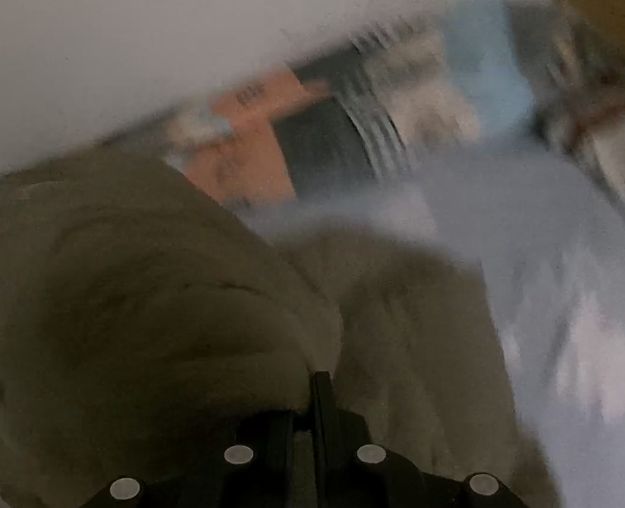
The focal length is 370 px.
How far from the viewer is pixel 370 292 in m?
0.278

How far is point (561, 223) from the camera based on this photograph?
396mm

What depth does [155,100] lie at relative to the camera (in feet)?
2.990

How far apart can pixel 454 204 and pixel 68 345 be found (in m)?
0.469

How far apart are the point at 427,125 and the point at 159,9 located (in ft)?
2.524

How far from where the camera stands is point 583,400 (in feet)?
0.754

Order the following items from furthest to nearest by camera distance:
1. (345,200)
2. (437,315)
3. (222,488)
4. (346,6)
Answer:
(346,6) > (345,200) > (437,315) > (222,488)

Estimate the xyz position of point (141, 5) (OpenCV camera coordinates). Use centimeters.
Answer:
(-43.9, -67.7, 73.0)

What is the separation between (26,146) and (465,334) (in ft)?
4.325

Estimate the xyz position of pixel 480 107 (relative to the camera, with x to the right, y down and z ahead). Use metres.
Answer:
(0.262, -0.232, 0.496)

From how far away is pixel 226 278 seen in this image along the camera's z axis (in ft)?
0.397

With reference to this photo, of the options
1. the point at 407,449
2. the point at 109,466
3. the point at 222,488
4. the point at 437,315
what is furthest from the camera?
the point at 437,315

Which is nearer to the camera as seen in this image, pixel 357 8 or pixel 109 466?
pixel 109 466

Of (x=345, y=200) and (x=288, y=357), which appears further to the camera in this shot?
(x=345, y=200)

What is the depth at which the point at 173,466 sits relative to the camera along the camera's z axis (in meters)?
0.094

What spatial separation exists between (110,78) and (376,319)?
3.334ft

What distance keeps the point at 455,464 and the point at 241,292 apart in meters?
0.181

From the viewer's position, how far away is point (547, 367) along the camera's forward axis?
264 mm

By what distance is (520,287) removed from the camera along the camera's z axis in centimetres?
33.8

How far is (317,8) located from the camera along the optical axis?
805 mm

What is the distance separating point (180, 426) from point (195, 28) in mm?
1001

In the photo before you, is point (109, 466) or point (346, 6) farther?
point (346, 6)

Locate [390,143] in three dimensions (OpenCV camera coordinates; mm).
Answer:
(117, -167, 522)
